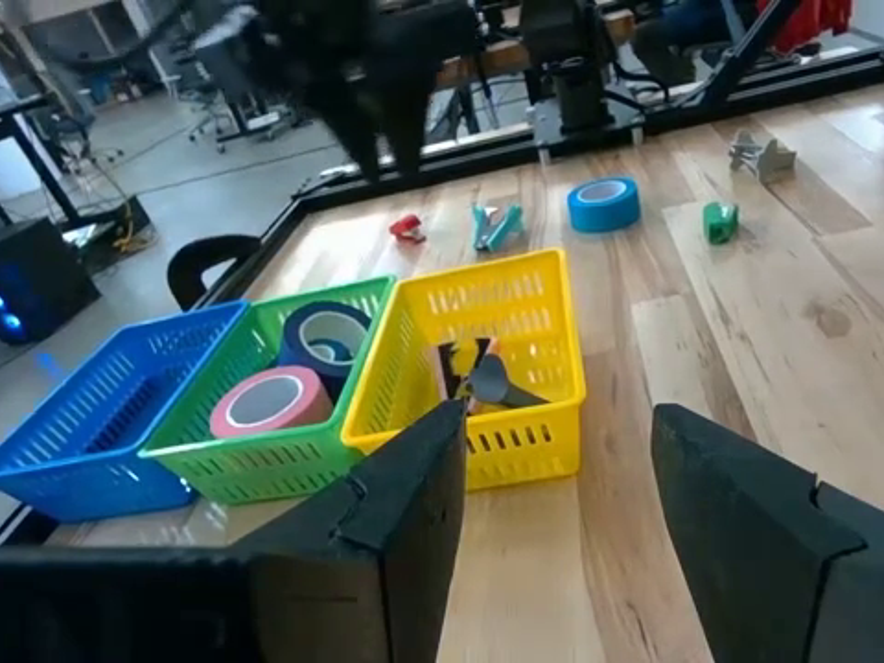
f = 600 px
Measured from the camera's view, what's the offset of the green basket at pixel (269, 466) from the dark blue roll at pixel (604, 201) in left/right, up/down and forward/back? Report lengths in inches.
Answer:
left: 8.0; down: 7.1; back: 8.1
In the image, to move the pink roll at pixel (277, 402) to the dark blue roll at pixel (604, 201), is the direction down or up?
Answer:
up
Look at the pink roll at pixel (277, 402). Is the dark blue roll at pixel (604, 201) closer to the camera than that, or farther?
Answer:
farther
